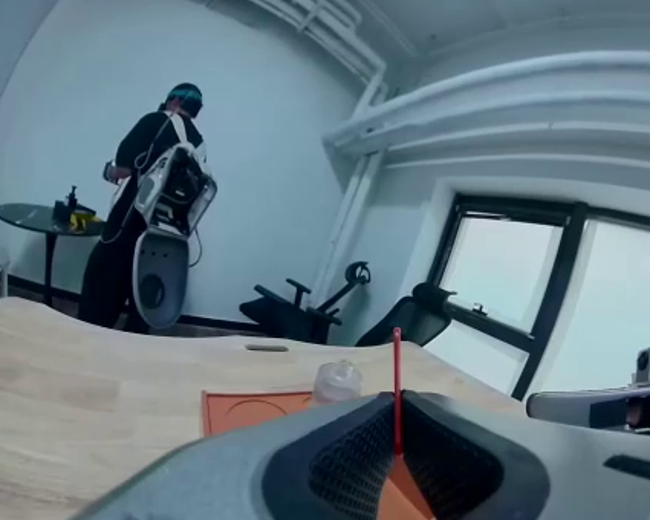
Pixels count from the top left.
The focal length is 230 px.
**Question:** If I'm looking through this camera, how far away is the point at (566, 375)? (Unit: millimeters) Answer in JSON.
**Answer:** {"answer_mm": 714}

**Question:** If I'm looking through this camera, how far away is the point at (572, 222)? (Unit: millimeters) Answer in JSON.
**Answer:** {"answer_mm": 811}

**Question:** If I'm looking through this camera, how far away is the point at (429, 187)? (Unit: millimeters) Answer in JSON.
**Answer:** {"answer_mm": 1552}

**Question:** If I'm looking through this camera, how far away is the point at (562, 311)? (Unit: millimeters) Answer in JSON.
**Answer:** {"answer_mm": 799}

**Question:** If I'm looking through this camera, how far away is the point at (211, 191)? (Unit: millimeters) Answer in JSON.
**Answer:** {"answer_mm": 1146}

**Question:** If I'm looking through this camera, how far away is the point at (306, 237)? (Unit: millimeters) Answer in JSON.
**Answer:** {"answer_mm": 2269}

